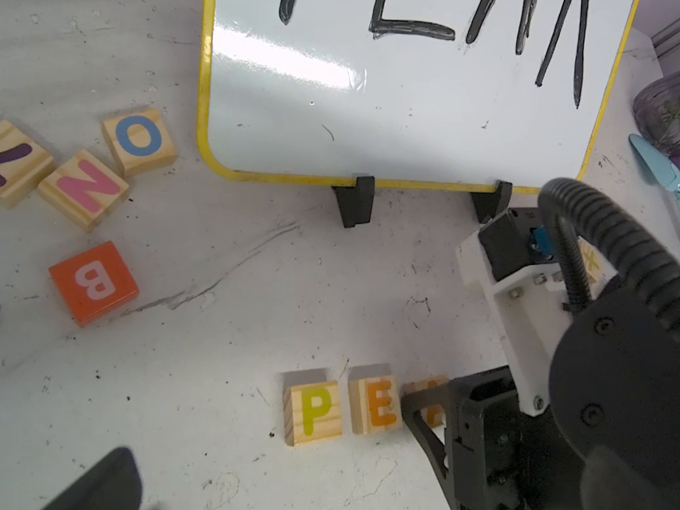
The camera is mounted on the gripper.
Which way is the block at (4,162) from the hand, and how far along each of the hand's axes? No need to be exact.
Left: 7 inches / up: 1 inch / forward: 6 inches
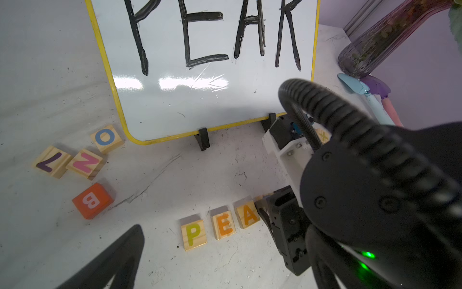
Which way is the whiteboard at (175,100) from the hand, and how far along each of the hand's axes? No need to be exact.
Left: 3 inches / up: 1 inch / forward: 7 inches
